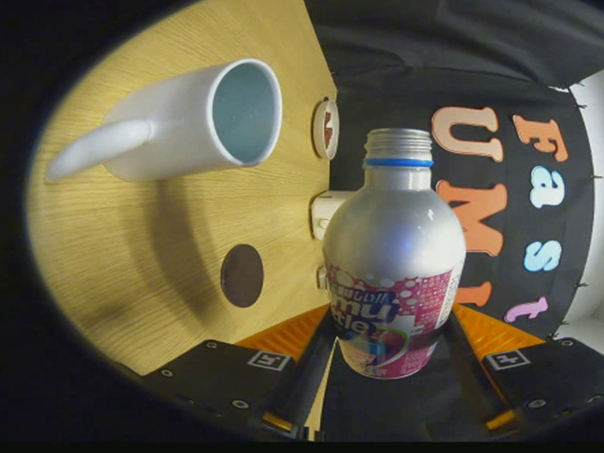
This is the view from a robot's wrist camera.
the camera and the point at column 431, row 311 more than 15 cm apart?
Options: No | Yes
No
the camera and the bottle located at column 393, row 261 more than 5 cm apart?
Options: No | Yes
Yes
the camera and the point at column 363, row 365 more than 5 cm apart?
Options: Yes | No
Yes
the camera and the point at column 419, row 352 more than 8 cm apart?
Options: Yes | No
Yes
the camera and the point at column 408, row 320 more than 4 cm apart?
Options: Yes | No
Yes
